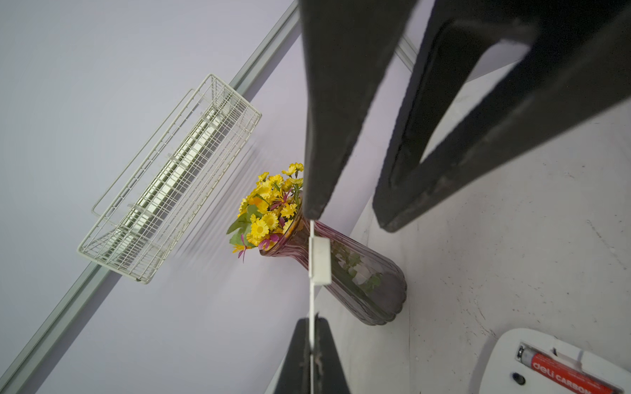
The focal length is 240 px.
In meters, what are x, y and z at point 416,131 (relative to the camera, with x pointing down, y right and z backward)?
(-0.021, 0.035, -0.083)

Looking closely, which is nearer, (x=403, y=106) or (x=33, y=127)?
(x=403, y=106)

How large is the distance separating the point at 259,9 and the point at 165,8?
0.184m

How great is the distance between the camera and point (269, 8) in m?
0.531

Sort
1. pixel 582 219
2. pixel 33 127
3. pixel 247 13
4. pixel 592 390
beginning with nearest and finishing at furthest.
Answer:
pixel 592 390 → pixel 582 219 → pixel 33 127 → pixel 247 13

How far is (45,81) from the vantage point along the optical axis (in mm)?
393

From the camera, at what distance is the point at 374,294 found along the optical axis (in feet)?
1.110

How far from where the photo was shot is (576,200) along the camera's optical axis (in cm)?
26.2

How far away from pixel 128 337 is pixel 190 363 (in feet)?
0.399

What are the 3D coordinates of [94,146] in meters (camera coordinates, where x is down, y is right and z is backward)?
(-0.083, -0.387, -0.415)

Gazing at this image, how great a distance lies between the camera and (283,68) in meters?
0.548

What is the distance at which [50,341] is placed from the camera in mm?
377

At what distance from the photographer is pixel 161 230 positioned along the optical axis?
0.430 meters

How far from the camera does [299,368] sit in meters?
0.066

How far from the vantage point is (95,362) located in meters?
0.417

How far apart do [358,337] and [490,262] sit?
223 millimetres

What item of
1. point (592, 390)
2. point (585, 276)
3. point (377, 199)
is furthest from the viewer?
point (585, 276)

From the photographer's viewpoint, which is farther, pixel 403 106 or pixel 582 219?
pixel 582 219

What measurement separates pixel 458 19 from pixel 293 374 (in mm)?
104

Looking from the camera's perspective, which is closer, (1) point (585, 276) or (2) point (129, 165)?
(1) point (585, 276)

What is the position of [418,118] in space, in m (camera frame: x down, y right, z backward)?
(-0.025, 0.035, -0.082)

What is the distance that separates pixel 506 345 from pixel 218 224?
469mm

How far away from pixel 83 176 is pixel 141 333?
28.3 centimetres
